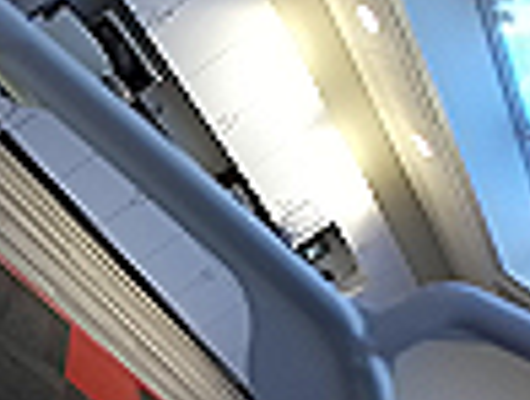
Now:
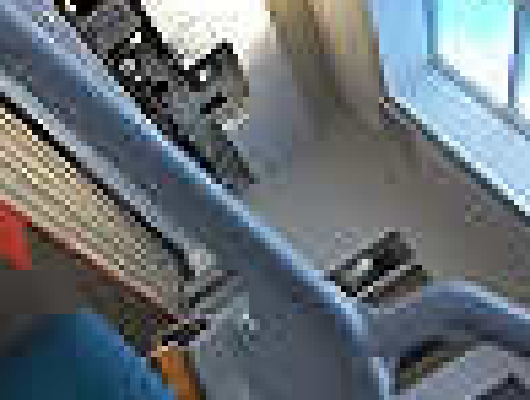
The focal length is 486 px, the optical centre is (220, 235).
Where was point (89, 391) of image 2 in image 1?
out of view
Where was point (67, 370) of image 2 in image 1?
out of view
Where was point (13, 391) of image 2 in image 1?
out of view
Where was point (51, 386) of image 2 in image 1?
out of view
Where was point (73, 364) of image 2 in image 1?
out of view
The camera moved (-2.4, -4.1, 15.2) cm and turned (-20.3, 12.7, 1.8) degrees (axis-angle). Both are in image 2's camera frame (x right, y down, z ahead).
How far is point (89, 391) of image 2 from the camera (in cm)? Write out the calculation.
Match in image 1: out of view, so can't triangulate
Estimated depth ≈ 110.6 cm
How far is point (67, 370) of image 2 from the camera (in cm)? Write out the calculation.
Match in image 1: out of view, so can't triangulate
Estimated depth ≈ 107.8 cm
